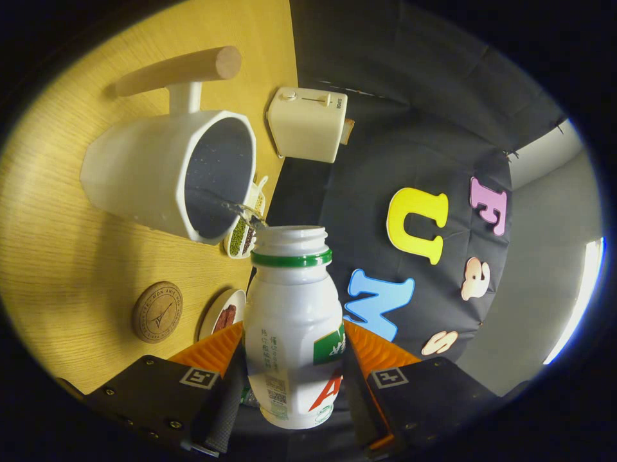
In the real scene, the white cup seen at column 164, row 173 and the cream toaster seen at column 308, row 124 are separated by 16.4 inches, point to point.
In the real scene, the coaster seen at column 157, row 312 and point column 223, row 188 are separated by 7.3 inches, point to point.
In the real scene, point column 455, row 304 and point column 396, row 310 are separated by 13.9 inches, point to point.
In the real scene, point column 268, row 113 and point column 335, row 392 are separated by 20.9 inches, point to point.
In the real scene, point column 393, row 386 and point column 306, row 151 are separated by 22.2 inches, point to point.
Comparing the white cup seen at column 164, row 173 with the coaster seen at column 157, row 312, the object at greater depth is the coaster.
